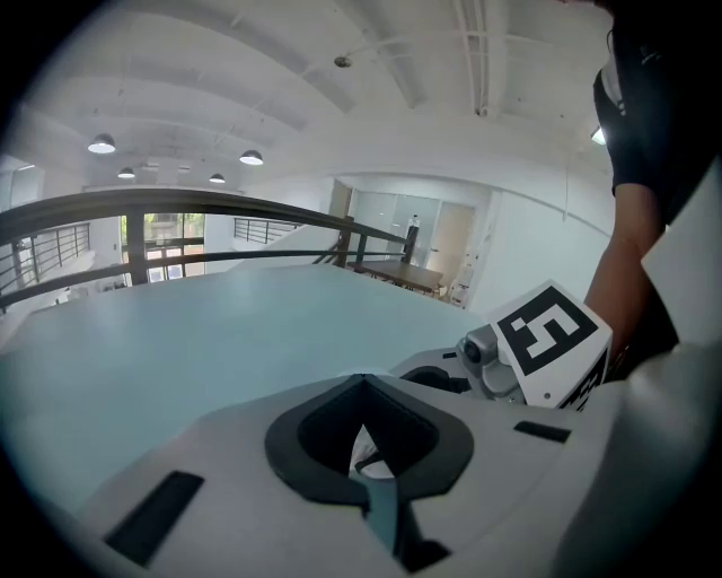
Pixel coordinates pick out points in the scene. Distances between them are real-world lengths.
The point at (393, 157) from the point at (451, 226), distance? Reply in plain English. Straight line: 227 cm.
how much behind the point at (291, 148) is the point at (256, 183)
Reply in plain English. It's 94 cm farther away.
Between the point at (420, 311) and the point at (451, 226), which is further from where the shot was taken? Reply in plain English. The point at (451, 226) is deeper.
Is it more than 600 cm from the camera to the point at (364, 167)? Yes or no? No.
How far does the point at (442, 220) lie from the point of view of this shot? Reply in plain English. I'd say 393 cm.
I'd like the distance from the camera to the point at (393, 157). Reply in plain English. Maybe 258 cm.
